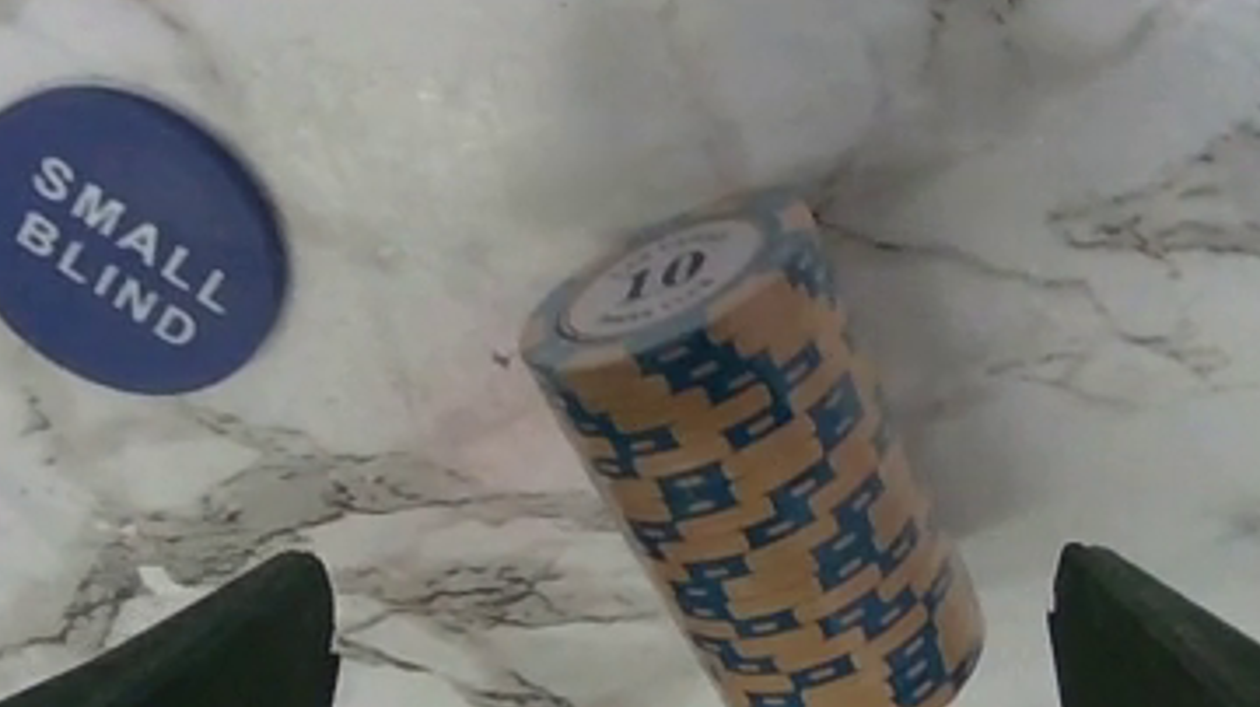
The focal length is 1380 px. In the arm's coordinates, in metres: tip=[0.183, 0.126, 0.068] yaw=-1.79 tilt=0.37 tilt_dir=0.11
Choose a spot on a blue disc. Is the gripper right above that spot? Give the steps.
Blue disc: at (117, 229)
Going straight down, the gripper lands at: (715, 495)
Offset right in the picture ≈ -0.092 m
Offset up in the picture ≈ 0.017 m
Picture right, in the arm's axes = (cos(yaw), sin(yaw)) = (cos(-1.79), sin(-1.79)) = (-0.217, -0.976)
Picture up, in the arm's axes = (-sin(yaw), cos(yaw)) = (0.976, -0.217)
Move = offset right × picture right + offset up × picture up = -0.092 × (-0.217, -0.976) + 0.017 × (0.976, -0.217) = (0.037, 0.086) m
Target = tip + move = (0.183, 0.126) + (0.037, 0.086) = (0.220, 0.212) m
Length of the move = √(0.037² + 0.086²) = 0.094 m
Lined up (within 0.02 m)? 0.094 ≥ 0.02, so no
